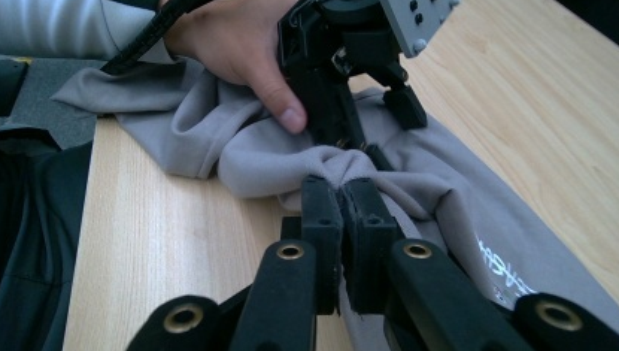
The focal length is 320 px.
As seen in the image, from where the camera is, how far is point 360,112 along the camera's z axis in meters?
0.259

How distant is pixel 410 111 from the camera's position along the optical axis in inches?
9.94

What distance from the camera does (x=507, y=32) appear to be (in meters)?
0.408

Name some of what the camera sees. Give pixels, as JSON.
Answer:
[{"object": "garment", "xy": [343, 166]}]

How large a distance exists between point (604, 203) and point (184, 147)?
0.335m

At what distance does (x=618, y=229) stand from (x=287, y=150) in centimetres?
26.2

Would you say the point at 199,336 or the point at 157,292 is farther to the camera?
the point at 157,292

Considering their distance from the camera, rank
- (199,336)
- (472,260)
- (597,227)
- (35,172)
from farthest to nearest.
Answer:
(35,172)
(597,227)
(472,260)
(199,336)

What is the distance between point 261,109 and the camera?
23.5 cm

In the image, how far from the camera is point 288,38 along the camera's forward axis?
0.192 metres

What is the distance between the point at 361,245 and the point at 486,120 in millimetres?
291

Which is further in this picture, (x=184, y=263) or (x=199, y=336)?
(x=184, y=263)

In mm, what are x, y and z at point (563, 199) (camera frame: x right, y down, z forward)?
(207, 20, 264)

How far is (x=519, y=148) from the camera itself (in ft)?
0.961

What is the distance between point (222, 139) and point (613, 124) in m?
0.374

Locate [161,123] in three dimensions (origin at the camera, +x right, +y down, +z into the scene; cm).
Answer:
(-12.5, -4.4, 27.2)

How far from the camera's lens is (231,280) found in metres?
0.210

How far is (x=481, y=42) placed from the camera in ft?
1.278
